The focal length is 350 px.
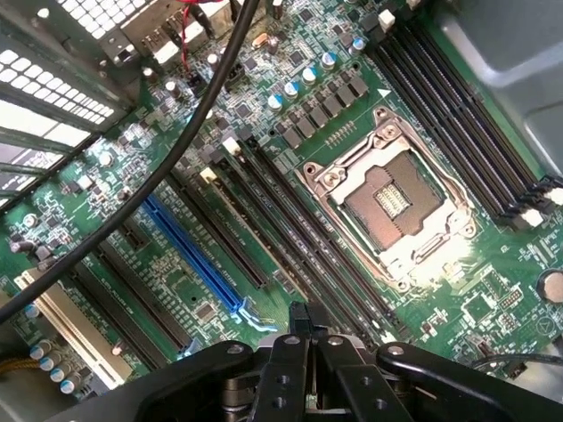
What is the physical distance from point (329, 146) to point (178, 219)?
103 millimetres

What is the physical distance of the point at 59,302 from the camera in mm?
202

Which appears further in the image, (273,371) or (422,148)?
(422,148)

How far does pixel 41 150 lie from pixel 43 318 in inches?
3.96

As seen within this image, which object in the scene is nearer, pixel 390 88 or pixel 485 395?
pixel 485 395

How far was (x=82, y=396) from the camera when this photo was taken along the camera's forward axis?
21.4 cm

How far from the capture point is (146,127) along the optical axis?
0.212 meters

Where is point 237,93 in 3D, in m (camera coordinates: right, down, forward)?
(-0.027, -0.071, 0.214)

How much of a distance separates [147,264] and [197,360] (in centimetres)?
13.3

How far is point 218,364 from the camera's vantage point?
94 mm

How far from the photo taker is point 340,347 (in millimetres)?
109

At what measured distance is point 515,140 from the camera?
0.221 meters

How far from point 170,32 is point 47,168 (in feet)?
0.350

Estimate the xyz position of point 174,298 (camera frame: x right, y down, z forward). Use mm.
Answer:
(-67, 55, 217)

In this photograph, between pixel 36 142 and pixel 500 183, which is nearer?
pixel 36 142

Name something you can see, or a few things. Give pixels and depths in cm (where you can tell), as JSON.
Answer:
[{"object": "open processor socket", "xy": [392, 199], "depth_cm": 22.0}, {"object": "black cable", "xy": [149, 183]}]

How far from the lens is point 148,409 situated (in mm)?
76

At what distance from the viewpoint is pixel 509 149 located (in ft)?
0.720
